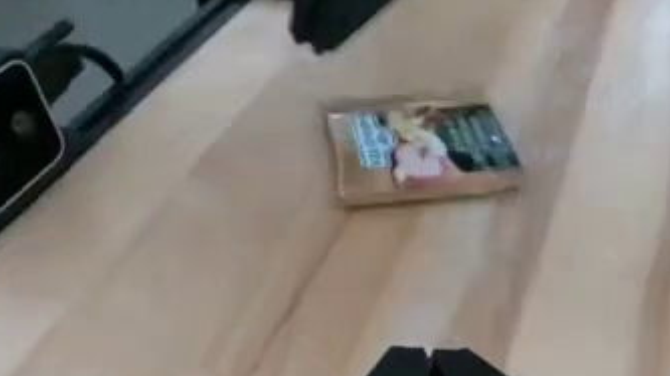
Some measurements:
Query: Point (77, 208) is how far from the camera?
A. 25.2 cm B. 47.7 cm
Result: A
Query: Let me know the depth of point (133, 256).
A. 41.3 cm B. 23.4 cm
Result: B
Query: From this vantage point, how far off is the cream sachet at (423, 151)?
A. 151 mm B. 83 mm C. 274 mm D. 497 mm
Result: C
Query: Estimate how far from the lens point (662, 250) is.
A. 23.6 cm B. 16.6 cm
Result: A
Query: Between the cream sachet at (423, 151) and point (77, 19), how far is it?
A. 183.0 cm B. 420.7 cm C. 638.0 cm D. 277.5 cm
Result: A
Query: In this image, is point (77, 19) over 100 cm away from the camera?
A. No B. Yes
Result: B
